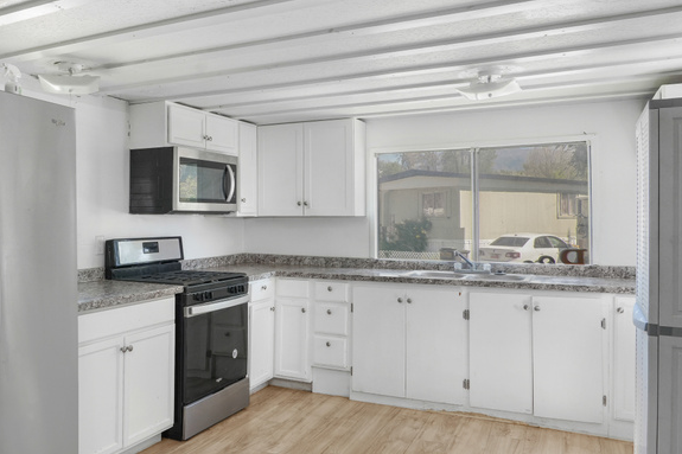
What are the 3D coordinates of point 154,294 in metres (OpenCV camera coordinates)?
(-1.07, 0.39, 3.20)

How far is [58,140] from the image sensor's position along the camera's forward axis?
7.59 feet

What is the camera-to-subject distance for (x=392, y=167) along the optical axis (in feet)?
16.8

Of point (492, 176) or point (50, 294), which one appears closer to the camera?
point (50, 294)

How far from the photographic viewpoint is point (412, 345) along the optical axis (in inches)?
172

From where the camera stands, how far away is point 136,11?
232cm

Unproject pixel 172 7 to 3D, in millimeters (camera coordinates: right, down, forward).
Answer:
(-692, -895, 2312)

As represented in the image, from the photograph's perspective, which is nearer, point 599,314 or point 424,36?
point 424,36

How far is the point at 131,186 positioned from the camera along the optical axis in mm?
3957

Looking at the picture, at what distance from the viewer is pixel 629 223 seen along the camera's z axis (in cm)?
450

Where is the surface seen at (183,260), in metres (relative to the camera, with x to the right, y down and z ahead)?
(-1.26, 0.26, 4.47)

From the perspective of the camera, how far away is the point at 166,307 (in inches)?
132

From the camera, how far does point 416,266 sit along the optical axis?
16.3ft

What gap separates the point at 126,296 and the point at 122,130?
1512 mm

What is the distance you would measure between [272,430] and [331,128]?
8.09ft

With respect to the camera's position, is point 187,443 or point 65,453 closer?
point 65,453

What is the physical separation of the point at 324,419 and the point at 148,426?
1.32m

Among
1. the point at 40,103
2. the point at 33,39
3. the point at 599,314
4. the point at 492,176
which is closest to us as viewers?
the point at 40,103

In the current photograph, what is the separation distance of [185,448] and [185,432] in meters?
0.12

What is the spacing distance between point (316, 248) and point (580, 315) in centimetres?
218

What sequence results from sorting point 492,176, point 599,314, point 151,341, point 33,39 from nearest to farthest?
point 33,39 → point 151,341 → point 599,314 → point 492,176

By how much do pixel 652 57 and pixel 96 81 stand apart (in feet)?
9.59

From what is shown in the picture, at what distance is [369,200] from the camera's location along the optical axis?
5.13m
